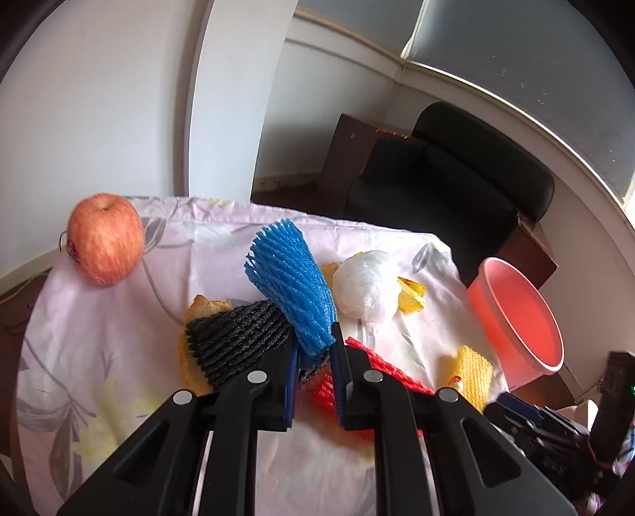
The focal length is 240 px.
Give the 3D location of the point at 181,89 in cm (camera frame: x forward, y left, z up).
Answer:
(55.7, 44.5, 59.9)

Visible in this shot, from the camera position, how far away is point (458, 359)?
0.672 ft

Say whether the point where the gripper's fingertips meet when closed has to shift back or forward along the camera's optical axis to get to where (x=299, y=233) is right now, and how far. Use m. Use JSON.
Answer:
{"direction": "forward", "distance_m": 0.023}

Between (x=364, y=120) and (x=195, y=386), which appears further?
(x=364, y=120)

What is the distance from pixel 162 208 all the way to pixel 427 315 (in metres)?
0.328

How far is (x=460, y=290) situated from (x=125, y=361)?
37.3cm

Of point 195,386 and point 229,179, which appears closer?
point 195,386

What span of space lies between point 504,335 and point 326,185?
0.881m

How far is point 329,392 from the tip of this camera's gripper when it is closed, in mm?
53

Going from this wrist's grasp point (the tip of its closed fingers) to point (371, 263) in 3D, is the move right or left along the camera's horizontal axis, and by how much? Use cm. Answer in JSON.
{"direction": "right", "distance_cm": 4.7}

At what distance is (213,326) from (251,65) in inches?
31.88

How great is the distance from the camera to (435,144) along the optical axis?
101.4 centimetres

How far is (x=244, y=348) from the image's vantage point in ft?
0.475

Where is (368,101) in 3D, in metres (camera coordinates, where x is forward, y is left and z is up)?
(1.224, -0.326, 1.032)

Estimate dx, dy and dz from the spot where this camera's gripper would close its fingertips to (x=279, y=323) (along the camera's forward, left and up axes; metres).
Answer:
(0.044, 0.026, -0.005)

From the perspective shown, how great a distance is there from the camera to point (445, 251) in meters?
0.331

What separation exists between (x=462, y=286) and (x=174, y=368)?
1.130 ft

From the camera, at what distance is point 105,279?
149mm

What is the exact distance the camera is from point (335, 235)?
289 millimetres

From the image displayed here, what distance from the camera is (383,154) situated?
0.828 metres

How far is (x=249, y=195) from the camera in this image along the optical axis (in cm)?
96.8

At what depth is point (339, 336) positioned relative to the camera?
106 millimetres

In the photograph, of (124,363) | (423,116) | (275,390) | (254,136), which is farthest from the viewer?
(423,116)

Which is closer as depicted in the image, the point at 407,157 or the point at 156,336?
the point at 156,336

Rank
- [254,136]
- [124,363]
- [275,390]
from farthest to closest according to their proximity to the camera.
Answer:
1. [254,136]
2. [124,363]
3. [275,390]

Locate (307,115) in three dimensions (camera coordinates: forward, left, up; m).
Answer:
(1.089, 0.042, 0.800)

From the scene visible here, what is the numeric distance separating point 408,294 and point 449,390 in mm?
177
